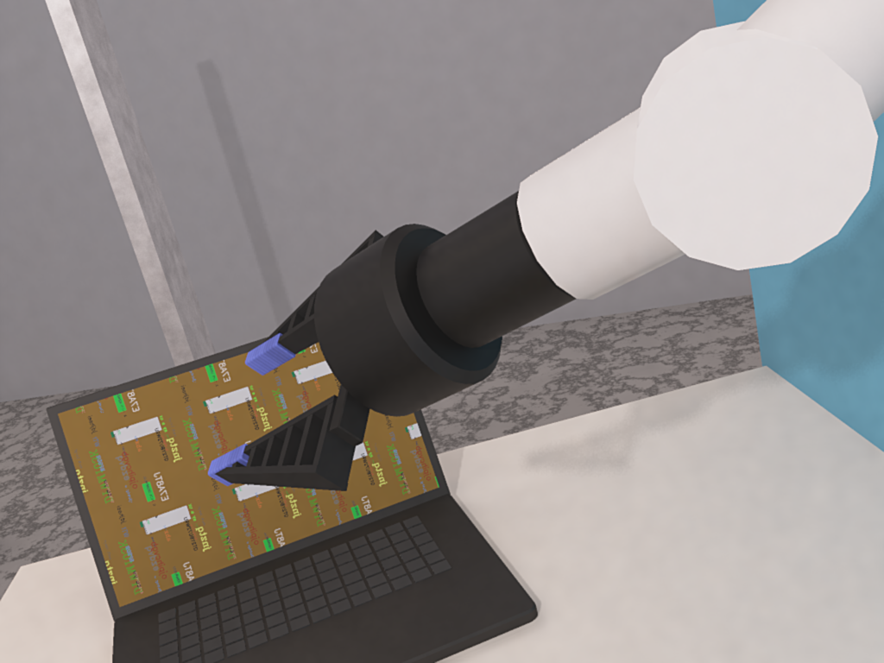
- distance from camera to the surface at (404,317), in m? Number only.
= 0.33
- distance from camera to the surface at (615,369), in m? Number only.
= 3.02
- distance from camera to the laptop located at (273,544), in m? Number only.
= 0.92
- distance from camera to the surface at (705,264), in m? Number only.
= 3.36
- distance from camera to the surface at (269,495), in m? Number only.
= 0.92
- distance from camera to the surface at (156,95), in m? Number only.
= 3.61
